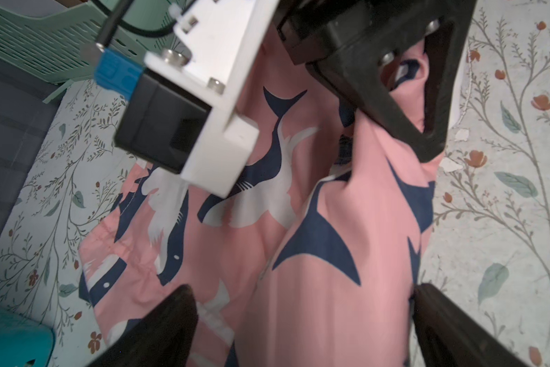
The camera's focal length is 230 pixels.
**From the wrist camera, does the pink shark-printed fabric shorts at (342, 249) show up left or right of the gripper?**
right

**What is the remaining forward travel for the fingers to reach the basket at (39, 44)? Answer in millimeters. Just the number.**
268

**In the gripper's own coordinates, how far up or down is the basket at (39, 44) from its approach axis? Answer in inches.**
3.1 up

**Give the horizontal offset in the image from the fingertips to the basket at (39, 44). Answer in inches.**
13.2 to the left

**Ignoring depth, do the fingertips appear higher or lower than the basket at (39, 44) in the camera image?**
lower

